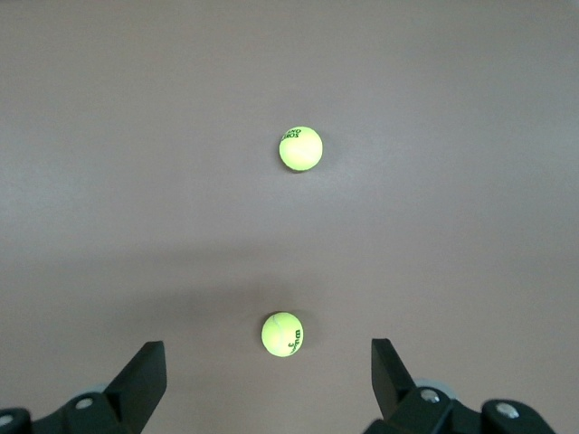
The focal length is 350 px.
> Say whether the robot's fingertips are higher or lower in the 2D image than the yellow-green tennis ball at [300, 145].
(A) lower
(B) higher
(A)
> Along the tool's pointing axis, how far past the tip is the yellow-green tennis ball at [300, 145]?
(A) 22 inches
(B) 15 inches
(B)
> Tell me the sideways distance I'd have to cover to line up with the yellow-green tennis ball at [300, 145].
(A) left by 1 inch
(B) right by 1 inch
(B)
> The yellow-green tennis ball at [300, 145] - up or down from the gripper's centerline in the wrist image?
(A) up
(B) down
(A)
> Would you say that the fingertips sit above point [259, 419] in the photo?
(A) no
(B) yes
(B)
